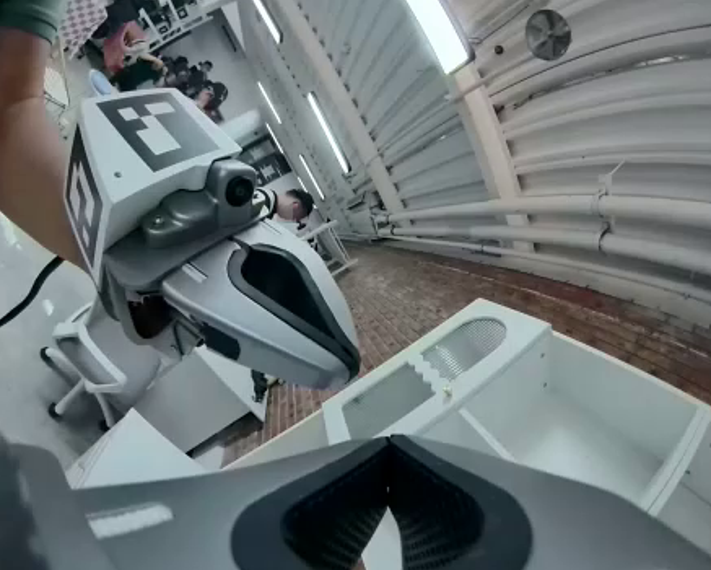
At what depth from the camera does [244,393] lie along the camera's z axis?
53.74 inches

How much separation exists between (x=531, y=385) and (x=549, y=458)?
0.206 meters

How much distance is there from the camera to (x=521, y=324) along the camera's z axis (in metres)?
0.568

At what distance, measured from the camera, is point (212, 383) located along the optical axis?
124.5 cm

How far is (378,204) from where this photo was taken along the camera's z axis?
364.7 centimetres

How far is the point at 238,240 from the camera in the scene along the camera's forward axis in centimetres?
14.9

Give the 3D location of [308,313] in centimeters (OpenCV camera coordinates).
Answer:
(-2.8, 1.6, 14.5)

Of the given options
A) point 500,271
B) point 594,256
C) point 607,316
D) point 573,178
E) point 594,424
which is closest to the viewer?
point 594,424

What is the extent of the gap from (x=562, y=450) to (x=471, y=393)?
1.037 feet

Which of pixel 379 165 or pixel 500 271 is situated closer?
pixel 500 271

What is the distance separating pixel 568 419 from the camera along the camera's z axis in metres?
0.456

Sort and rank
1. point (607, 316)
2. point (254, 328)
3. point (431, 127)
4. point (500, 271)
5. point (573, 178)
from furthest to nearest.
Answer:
point (431, 127) > point (500, 271) > point (573, 178) > point (607, 316) > point (254, 328)

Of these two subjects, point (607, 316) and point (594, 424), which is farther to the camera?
point (607, 316)

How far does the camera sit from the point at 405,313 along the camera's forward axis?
1608 mm

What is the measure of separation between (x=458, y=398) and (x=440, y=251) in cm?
189.4

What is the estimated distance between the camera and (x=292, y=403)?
1.382 meters

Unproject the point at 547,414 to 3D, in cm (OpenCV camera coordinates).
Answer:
(54.1, 36.0, 50.9)

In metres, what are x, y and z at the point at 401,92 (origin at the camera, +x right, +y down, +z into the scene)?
(0.353, -1.782, 1.981)

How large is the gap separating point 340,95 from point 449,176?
1887 mm

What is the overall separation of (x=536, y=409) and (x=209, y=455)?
181.7 centimetres

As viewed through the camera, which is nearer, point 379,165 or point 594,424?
point 594,424

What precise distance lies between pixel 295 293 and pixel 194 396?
1.535 m

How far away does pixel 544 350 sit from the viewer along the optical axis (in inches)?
20.36
